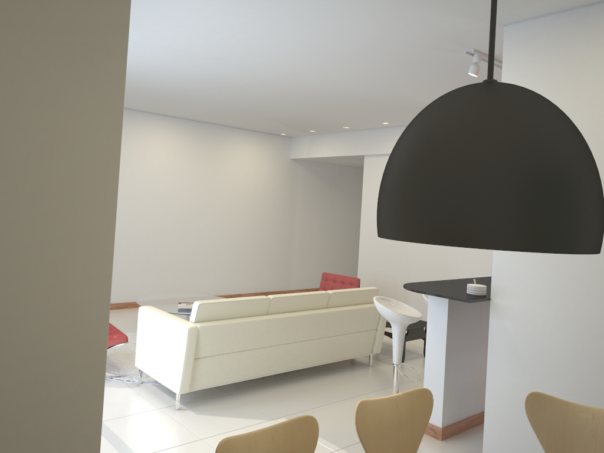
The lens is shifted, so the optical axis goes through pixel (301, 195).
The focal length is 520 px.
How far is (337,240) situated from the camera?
37.7 feet

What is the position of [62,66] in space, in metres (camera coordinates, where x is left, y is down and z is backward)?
(1.00, -0.54, -2.19)

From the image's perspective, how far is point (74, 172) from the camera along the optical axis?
2.23 metres

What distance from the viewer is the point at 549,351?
11.2 feet

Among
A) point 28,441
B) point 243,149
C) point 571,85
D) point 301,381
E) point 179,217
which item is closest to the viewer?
point 28,441

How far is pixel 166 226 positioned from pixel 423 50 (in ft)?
18.8

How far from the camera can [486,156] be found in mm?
1217

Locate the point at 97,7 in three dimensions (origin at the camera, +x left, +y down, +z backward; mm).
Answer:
(892, -819, -2271)

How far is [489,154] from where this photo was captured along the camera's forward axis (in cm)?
122

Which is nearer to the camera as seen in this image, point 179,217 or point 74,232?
point 74,232

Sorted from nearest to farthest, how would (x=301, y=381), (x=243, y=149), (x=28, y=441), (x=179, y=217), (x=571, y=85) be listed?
(x=28, y=441)
(x=571, y=85)
(x=301, y=381)
(x=179, y=217)
(x=243, y=149)

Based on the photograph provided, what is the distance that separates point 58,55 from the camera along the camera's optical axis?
217 centimetres

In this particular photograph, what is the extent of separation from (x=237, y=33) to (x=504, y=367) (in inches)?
129

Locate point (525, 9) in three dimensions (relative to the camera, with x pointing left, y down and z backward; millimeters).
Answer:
(-1500, -1250, -3509)

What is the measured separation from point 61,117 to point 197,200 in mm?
7058

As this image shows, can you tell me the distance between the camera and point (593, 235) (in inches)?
48.9

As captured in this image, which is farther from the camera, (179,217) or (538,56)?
(179,217)

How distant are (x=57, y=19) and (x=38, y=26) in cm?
9

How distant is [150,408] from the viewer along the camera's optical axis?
4434 millimetres

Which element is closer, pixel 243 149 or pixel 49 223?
pixel 49 223

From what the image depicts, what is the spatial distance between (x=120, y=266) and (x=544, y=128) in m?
7.97

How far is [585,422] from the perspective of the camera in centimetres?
259

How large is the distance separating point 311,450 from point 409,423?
2.07 feet
